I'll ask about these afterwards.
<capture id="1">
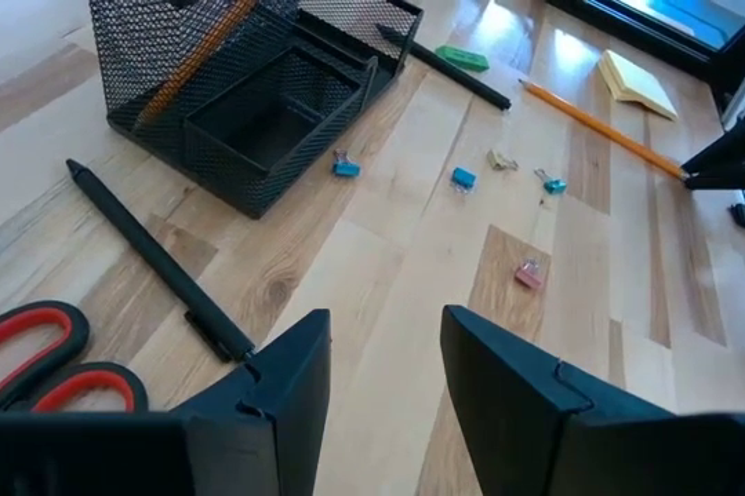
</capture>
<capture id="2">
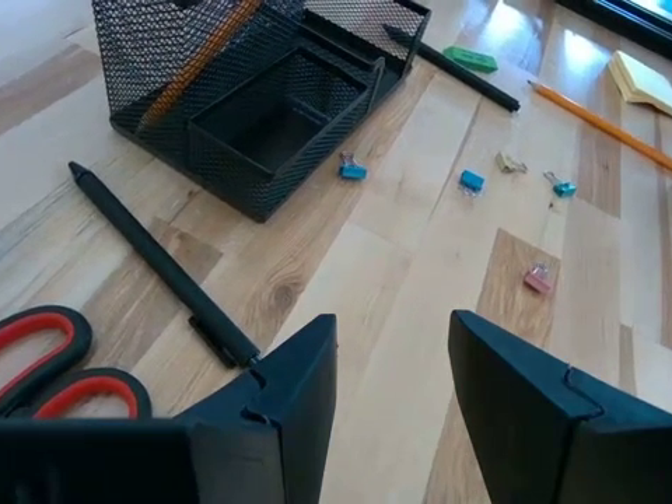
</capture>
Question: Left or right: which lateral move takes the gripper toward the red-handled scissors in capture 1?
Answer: left

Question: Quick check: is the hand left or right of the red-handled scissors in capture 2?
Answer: right

